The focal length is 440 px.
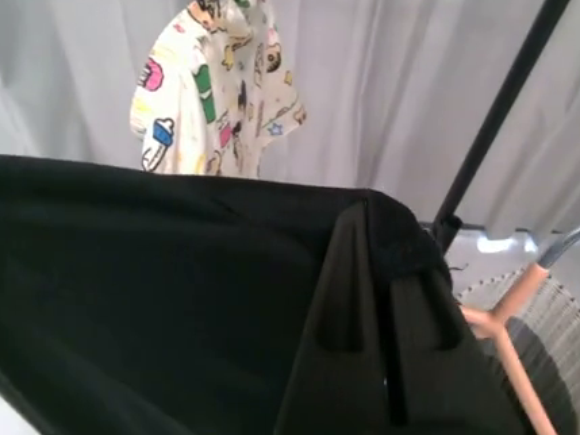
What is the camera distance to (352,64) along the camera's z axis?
1.107m

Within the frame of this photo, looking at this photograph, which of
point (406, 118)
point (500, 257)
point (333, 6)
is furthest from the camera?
point (500, 257)

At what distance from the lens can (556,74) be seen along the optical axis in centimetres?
109.9

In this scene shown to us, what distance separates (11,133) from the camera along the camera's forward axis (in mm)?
1259

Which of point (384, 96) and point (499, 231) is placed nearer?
point (384, 96)

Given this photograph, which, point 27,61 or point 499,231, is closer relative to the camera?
point 27,61

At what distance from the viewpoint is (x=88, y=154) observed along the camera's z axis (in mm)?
1331

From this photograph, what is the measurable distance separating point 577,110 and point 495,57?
1.038ft

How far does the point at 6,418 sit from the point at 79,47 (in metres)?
0.887

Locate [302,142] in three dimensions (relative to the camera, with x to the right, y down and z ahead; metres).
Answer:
(0.039, -0.223, 1.317)

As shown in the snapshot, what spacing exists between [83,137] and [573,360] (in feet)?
4.470

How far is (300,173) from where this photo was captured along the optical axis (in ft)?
4.625

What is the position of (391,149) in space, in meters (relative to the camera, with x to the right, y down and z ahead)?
(0.293, -0.196, 1.244)

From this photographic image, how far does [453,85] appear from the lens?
1.141 metres

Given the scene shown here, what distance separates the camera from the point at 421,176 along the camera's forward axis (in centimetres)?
139.0

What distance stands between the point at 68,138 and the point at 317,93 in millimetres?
702

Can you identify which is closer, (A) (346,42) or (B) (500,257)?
(A) (346,42)

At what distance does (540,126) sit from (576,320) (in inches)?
24.62

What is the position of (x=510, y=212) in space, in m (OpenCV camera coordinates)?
(0.780, -0.017, 1.480)

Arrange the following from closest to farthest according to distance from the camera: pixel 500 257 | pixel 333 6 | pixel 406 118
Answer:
pixel 333 6, pixel 406 118, pixel 500 257

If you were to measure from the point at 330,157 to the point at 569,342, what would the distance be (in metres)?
0.807

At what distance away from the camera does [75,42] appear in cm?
109.8

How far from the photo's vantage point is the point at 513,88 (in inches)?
17.50
